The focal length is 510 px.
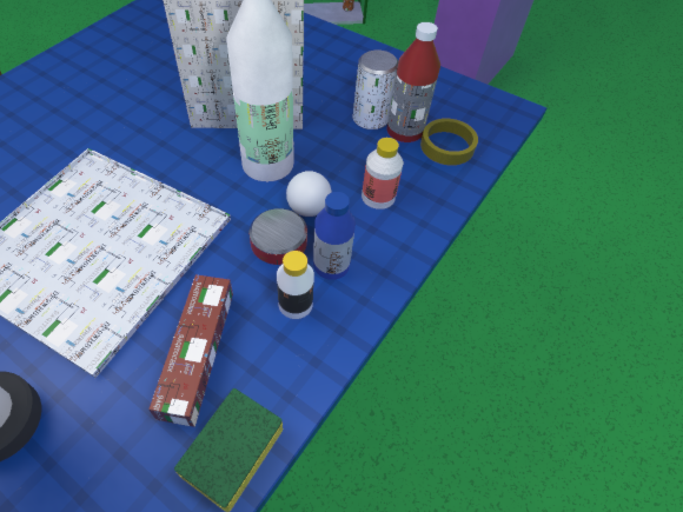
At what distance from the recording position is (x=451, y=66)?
202.4cm

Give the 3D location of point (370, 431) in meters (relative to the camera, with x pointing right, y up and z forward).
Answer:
(0.072, -0.458, 1.357)

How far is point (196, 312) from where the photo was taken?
646 mm

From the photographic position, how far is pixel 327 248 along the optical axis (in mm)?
677

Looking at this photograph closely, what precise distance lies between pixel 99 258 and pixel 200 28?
0.377 meters

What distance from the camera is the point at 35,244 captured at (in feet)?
2.402

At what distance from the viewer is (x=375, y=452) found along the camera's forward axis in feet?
4.353

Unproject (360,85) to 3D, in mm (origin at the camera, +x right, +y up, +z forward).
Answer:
(31, 287, 861)

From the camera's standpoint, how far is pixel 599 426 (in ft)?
4.644

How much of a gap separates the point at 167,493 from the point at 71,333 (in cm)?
25.1

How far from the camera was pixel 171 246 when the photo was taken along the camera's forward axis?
2.450 feet

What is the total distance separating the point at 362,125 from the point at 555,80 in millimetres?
1709

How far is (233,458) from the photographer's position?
1.810 ft

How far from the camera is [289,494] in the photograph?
4.104 ft

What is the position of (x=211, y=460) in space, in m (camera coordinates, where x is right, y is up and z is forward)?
(-0.142, -0.223, 0.548)
